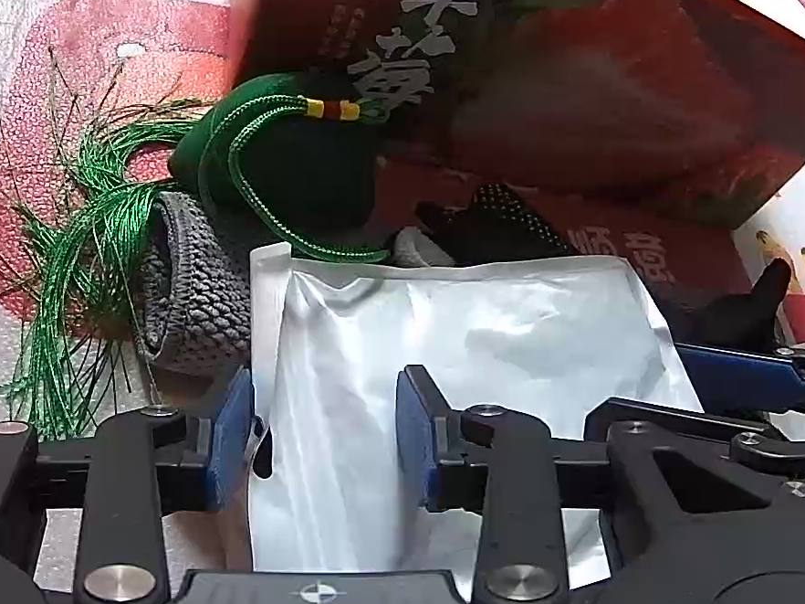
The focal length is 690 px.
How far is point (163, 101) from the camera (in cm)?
27.8
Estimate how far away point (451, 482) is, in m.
0.098
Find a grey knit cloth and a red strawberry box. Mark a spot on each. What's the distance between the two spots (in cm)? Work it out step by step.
Grey knit cloth: pixel (193, 303), depth ≈ 18.7 cm
Red strawberry box: pixel (552, 10), depth ≈ 23.3 cm
Gap in the image plane ≈ 15.6 cm
Depth gap = 23.3 − 18.7 = 4.6 cm
Distance = √(gap in the image plane² + depth gap²) = √(15.6² + 4.6²) = 16.3 cm
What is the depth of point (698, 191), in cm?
32.5
